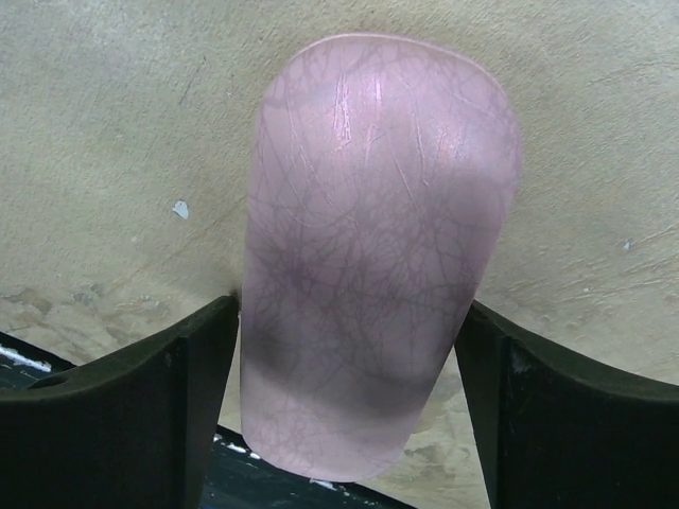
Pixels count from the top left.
Prompt: I'd like to know which is nearer the camera: the spot at 268,181 or the spot at 592,368.
Response: The spot at 592,368.

Prompt: the depth at the spot at 411,54?
Response: 9 centimeters.

Prompt: How much distance separates the camera from the spot at 500,45?
Response: 10 centimeters.

Prompt: Give the depth of the spot at 317,267 relative to the camera.
Response: 11 centimeters.

Prompt: What's the depth to the spot at 386,77?
Response: 9 centimeters.

